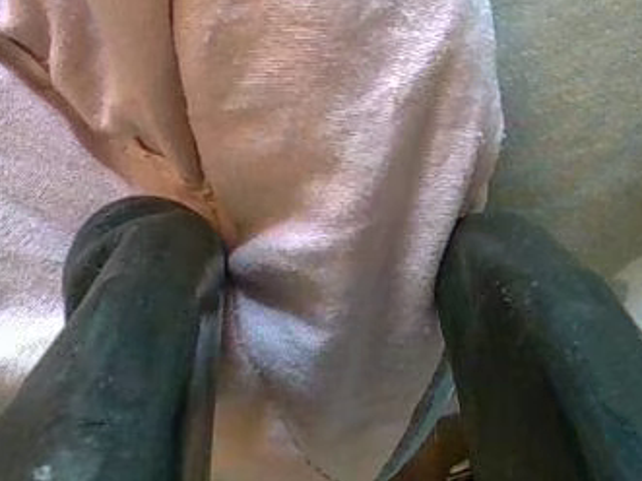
How far off is the point at column 530, row 39 from whoever took this picture (mm)?
approx. 101 mm
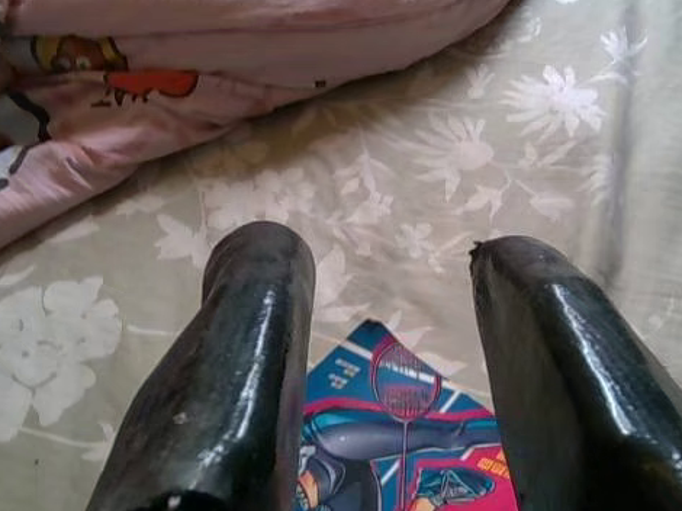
How far off is the point at column 58, row 55 from whoever took this picture (mm)?
approx. 467 mm
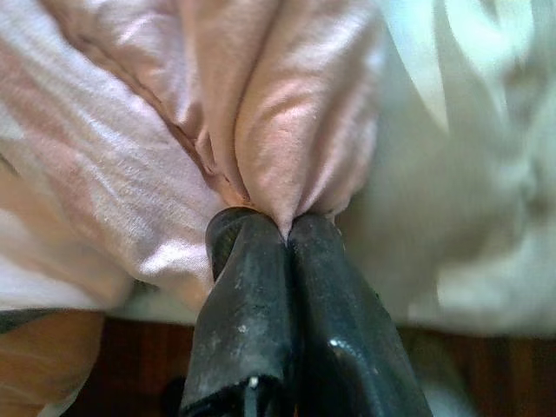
How far off is the point at column 49, row 95 from whoever took this picture (mm)?
approx. 96 mm
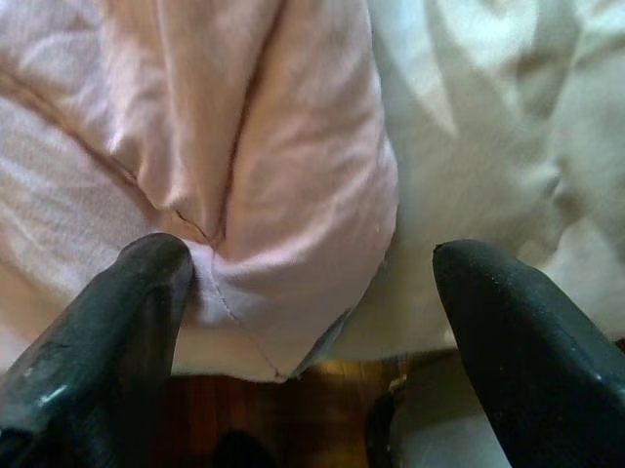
How far off is the point at column 478, row 156 from whoever took this picture (mm)?
approx. 117 mm
